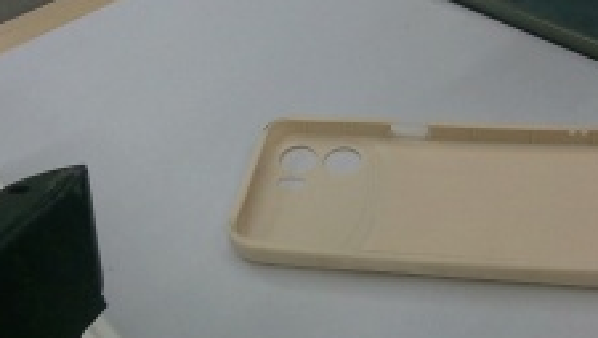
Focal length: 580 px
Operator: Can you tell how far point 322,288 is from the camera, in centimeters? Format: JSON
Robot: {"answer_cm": 22.3}
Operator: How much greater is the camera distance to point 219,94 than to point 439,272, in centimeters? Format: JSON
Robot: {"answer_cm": 11.1}
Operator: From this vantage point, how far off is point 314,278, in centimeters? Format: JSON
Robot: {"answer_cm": 22.7}
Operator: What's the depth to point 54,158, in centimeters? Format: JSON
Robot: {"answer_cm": 30.4}
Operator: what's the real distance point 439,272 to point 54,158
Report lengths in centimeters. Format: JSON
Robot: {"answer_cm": 20.4}
